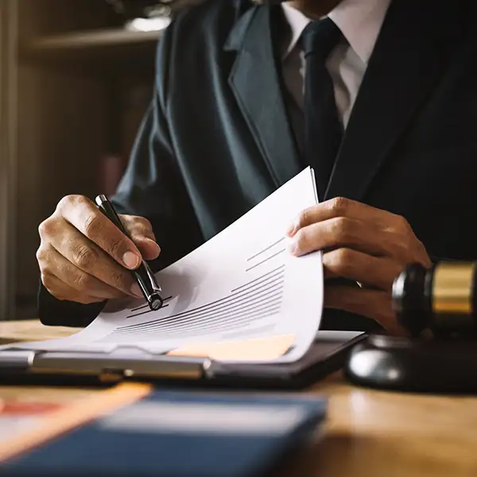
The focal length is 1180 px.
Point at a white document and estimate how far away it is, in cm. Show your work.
Position in the image: (225, 289)
Opposite edges: (15, 347), (318, 251)
Span in pixels = sqrt((318 - 15)^2 + (347 - 251)^2) = 318 px
Real span ≈ 24.7 cm
Distance = focal length * real span / span in pixels = 1180 * 24.7 / 318 = 91.7 cm
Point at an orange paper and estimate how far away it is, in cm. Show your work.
Position in the image: (239, 349)
Opposite edges: (168, 354), (292, 344)
Span in pixels = sqrt((292 - 168)^2 + (354 - 344)^2) = 124 px
Real span ≈ 8.4 cm
Distance = focal length * real span / span in pixels = 1180 * 8.4 / 124 = 79.9 cm
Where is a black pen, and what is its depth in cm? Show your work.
Position in the image: (143, 268)
Opposite edges: (101, 195), (160, 307)
Span in pixels = sqrt((160 - 101)^2 + (307 - 195)^2) = 127 px
Real span ≈ 10.6 cm
Distance = focal length * real span / span in pixels = 1180 * 10.6 / 127 = 98.5 cm
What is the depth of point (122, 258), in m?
0.995
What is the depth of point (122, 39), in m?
1.867
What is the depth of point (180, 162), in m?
1.383
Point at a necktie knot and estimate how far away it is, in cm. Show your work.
Position in the image: (320, 37)
Opposite edges: (304, 52), (335, 25)
Span in pixels = sqrt((335 - 304)^2 + (52 - 25)^2) = 41 px
Real span ≈ 4.5 cm
Distance = focal length * real span / span in pixels = 1180 * 4.5 / 41 = 129.5 cm
